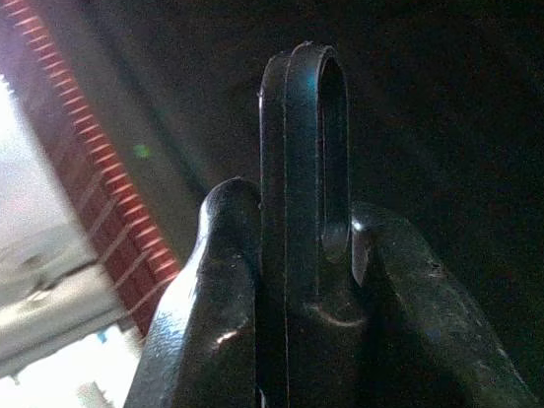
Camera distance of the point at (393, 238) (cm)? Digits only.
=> 7
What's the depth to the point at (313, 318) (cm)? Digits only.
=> 6
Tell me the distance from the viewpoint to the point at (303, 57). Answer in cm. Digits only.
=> 7
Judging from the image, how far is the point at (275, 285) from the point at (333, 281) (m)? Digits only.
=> 0.01
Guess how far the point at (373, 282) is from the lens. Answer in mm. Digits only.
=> 67
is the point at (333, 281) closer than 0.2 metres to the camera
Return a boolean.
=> True
